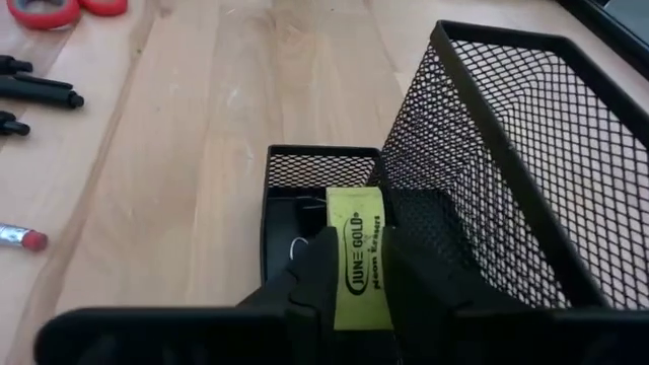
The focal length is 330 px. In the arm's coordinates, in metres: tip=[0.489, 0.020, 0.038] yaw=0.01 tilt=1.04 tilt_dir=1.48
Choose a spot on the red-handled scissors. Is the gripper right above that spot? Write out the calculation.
Red-handled scissors: pixel (48, 18)
Where the gripper would land: (330, 294)
Error right in the image: about -0.195 m
Error up in the image: about 0.171 m
Image right, in the arm's axes = (cos(yaw), sin(yaw)) = (cos(0.01), sin(0.01)) = (1.000, 0.010)
Image up, in the arm's axes = (-sin(yaw), cos(yaw)) = (-0.010, 1.000)
Move = error right * image right + error up * image up = -0.195 * (1.000, 0.010) + 0.171 * (-0.010, 1.000) = (-0.197, 0.169) m
New position = tip + move = (0.489, 0.020) + (-0.197, 0.169) = (0.292, 0.189) m
Distance to move = sqrt((-0.197)^2 + 0.169^2) = 0.260 m
Lined up (within 0.02 m)? 0.260 >= 0.02, so no
